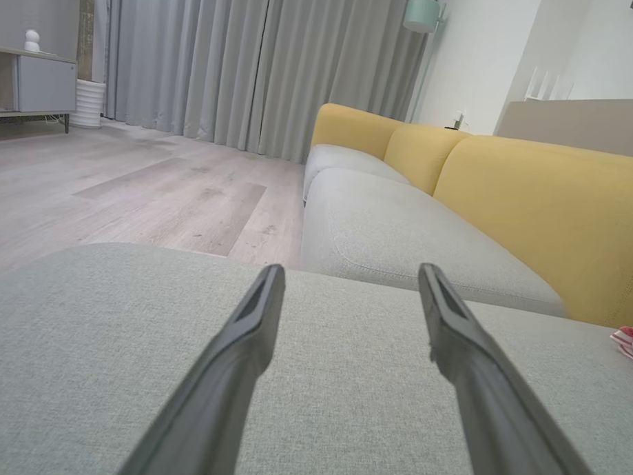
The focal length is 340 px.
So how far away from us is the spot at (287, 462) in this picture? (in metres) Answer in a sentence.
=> The estimated depth of the spot at (287, 462) from the camera is 0.20 meters.
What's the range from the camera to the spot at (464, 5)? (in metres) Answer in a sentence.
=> Along the camera's viewing axis, the spot at (464, 5) is 2.51 meters out.
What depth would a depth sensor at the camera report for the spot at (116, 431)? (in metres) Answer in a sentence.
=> The spot at (116, 431) is at a depth of 0.20 meters.
